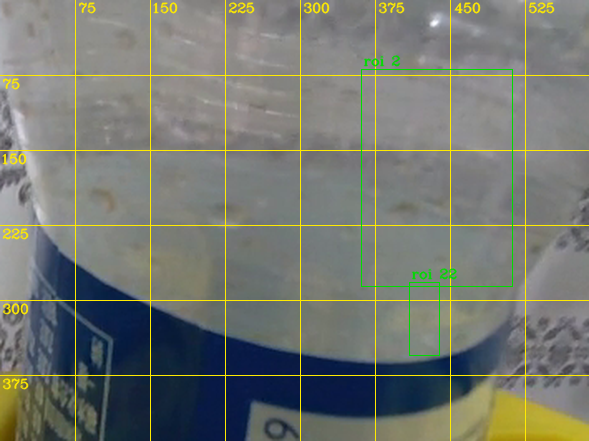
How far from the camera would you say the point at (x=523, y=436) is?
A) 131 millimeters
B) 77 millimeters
B)
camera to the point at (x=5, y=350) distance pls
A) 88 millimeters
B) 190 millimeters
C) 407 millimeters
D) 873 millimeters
C)
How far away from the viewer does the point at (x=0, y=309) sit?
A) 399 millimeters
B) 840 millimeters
A)
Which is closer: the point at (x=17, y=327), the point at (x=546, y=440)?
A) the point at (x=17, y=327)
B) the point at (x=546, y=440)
B)
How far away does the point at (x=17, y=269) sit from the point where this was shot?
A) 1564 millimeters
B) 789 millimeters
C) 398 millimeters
C)
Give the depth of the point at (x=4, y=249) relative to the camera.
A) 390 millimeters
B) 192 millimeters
A)
